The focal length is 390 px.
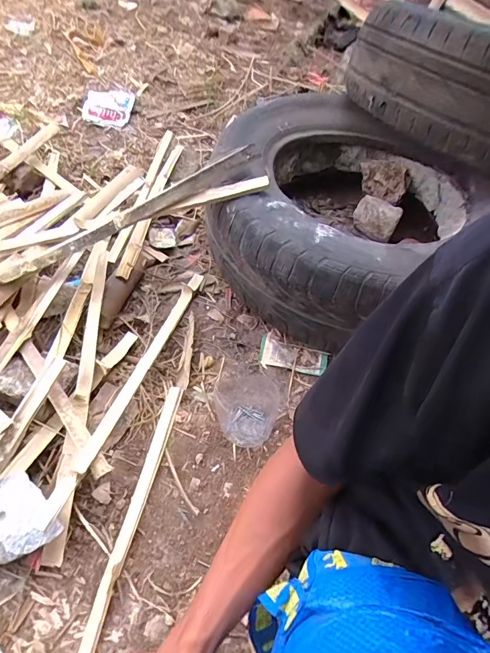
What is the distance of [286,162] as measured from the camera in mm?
839

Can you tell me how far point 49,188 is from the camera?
842 millimetres

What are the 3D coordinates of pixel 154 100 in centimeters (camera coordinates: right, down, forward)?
(-26.6, -66.3, 113.3)

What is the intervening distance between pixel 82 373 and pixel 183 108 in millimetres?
871

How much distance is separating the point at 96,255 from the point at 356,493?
627 millimetres

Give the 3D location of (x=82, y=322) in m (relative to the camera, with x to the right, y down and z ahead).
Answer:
(-0.299, -0.008, 0.712)

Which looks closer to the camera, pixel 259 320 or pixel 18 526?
pixel 18 526

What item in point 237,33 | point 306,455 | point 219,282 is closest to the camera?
point 306,455

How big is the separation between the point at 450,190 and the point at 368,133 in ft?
0.697

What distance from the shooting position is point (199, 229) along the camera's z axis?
0.903 meters

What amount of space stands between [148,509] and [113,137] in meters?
0.907

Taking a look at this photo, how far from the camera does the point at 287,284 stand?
23.11 inches

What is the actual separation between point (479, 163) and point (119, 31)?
1236mm

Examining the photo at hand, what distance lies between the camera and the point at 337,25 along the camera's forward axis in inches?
63.81

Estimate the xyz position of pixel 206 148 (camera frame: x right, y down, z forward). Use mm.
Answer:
(-105, -486, 1055)

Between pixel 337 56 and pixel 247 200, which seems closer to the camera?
pixel 247 200

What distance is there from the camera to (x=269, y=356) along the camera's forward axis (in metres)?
0.694

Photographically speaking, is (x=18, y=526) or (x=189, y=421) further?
(x=189, y=421)

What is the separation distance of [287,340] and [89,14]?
1.374 m

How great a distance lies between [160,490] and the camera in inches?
22.49

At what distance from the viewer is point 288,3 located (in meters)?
1.595

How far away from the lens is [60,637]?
18.66 inches

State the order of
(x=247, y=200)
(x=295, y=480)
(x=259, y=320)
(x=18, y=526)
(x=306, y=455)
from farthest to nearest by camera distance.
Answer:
1. (x=259, y=320)
2. (x=247, y=200)
3. (x=18, y=526)
4. (x=295, y=480)
5. (x=306, y=455)
